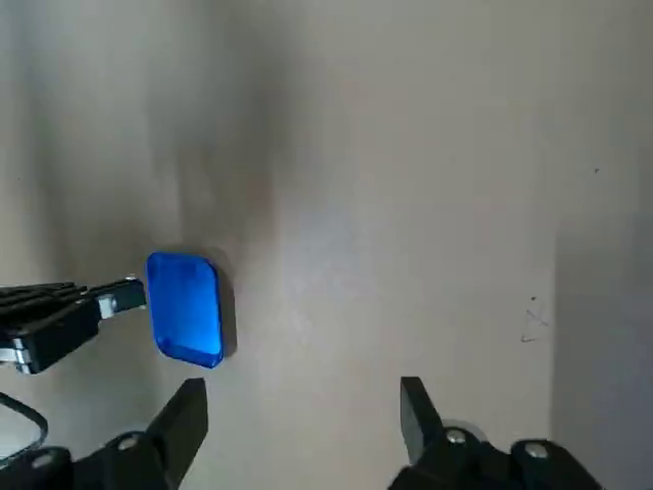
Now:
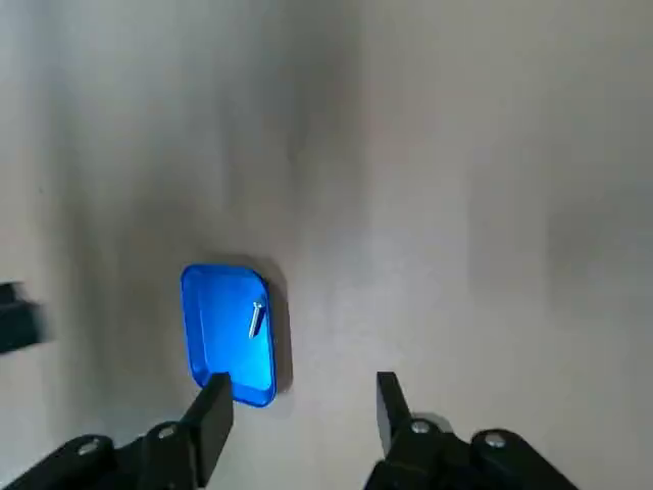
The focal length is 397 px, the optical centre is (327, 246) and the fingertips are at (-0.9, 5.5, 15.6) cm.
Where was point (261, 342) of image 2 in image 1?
[212, 318]
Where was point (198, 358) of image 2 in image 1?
[161, 331]
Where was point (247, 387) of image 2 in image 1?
[198, 351]
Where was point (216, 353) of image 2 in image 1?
[176, 326]
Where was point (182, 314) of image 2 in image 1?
[147, 293]
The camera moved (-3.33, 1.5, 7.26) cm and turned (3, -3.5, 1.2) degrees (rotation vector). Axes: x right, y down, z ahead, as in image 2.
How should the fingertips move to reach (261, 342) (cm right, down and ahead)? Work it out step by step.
In image 1: (212, 318)
Lens distortion: small
With the camera's turn undone = (212, 318) rotated by (-3, 3.5, -1.2) degrees = (238, 341)
Shift in x = 238 - 261 = -23 px
Pixels from centre = 238 - 327 = -89 px
Depth = (focal length * move right - pixels from centre * move ahead) / shift = (397 * (-3.33) - (-89) * 7.26) / (-23) = (-1322.01 - (-646.14)) / (-23) = -675.87 / (-23) = 29.4 cm
Right of the camera = (x - centre x) * depth / focal length = (261 - 327) * 29.4 / 397 = -4.9 cm
Down from the camera = (y - centre y) * depth / focal length = (342 - 246) * 29.4 / 397 = 7.1 cm
Offset = (right, down, depth) - fingertips = (-4.9, 7.1, 29.4) - (-0.9, 5.5, 15.6) = (-4.0, 1.6, 13.8) cm
If I closed now, would that point be between the fingertips? no
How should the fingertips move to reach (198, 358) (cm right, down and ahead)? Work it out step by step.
In image 1: (161, 331)
Lens distortion: small
With the camera's turn undone = (161, 331) rotated by (-3, 3.5, -1.2) degrees = (189, 354)
Shift in x = 189 - 198 = -9 px, too small to triangulate
Depth by eye ~ 33.1 cm
Right of the camera ~ -10.9 cm
Down from the camera ~ 9.4 cm
Offset = (right, down, depth) - fingertips = (-10.9, 9.4, 33.1) - (-0.9, 5.5, 15.6) = (-10.0, 3.9, 17.5) cm
If I closed now, would that point be between the fingertips? no
